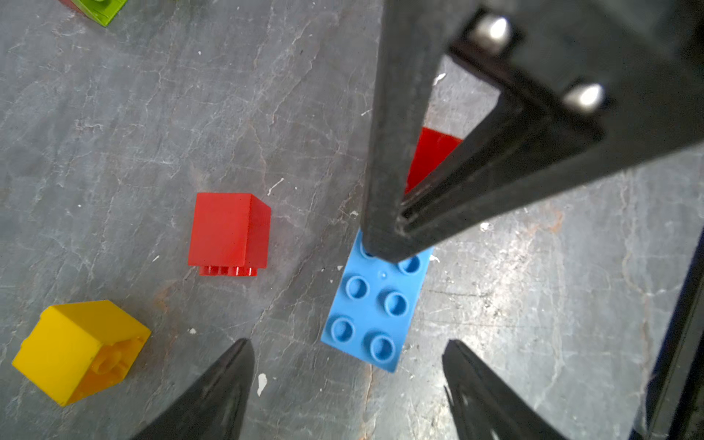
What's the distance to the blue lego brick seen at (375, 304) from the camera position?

About 9.7 cm.

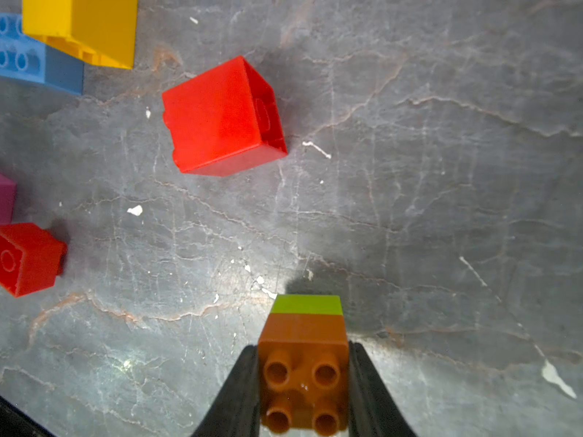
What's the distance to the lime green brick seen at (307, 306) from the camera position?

About 10.7 cm.

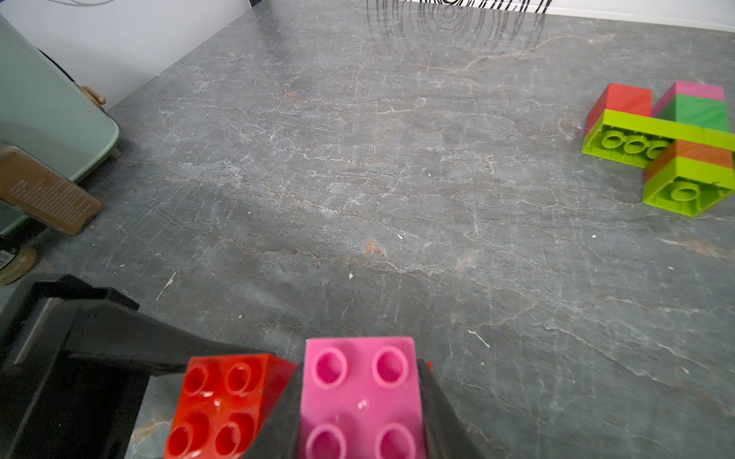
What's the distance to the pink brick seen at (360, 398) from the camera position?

About 6.6 cm.

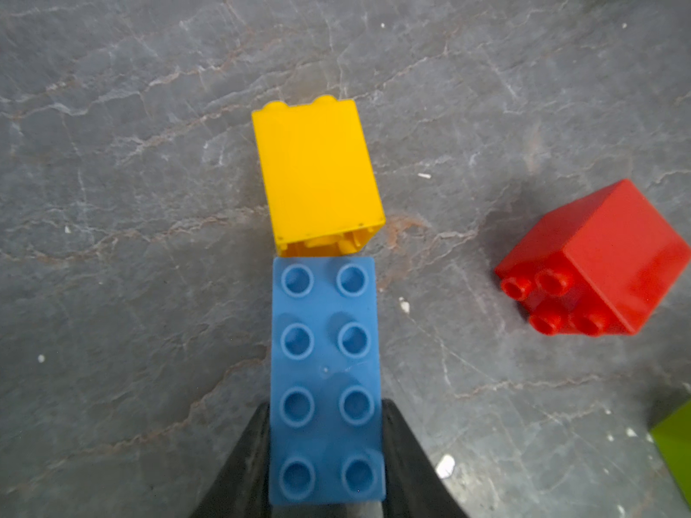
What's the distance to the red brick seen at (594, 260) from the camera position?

About 9.6 cm.

